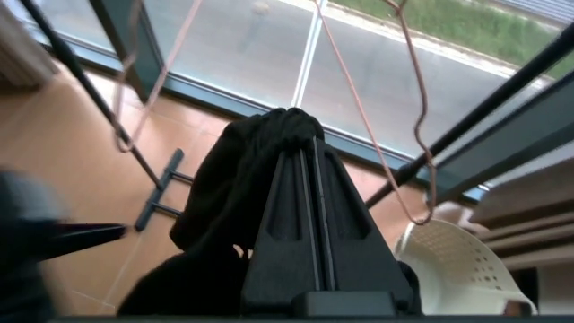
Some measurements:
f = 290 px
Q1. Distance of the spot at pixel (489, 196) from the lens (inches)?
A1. 47.6

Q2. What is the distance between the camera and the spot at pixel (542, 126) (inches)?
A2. 34.1

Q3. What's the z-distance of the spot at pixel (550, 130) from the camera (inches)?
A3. 32.9

